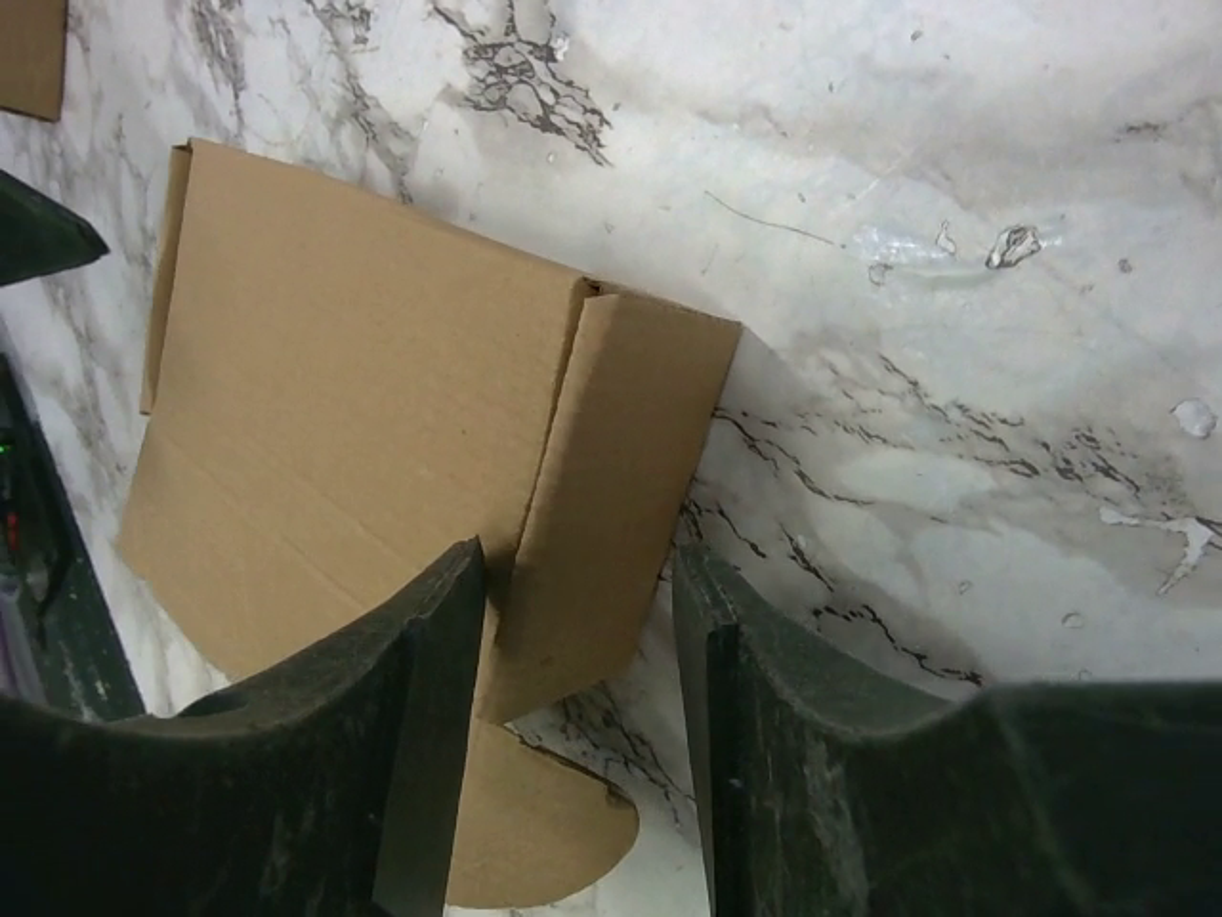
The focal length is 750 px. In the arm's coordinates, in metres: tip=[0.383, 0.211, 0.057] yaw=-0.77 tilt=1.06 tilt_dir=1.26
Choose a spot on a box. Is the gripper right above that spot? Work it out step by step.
Box: pixel (379, 386)
Spot straight below the gripper: (580, 554)
Offset right in the picture: about -0.048 m
Offset up in the picture: about 0.035 m
Picture right, in the arm's axes = (cos(yaw), sin(yaw)) = (cos(-0.77), sin(-0.77)) = (0.718, -0.696)
Picture up, in the arm's axes = (-sin(yaw), cos(yaw)) = (0.696, 0.718)
Move = offset right * picture right + offset up * picture up = -0.048 * (0.718, -0.696) + 0.035 * (0.696, 0.718) = (-0.010, 0.059) m
Goal = tip + move = (0.383, 0.211) + (-0.010, 0.059) = (0.373, 0.270) m
Distance to move = sqrt((-0.010)^2 + 0.059^2) = 0.060 m
Lined up (within 0.02 m)? 0.060 >= 0.02, so no
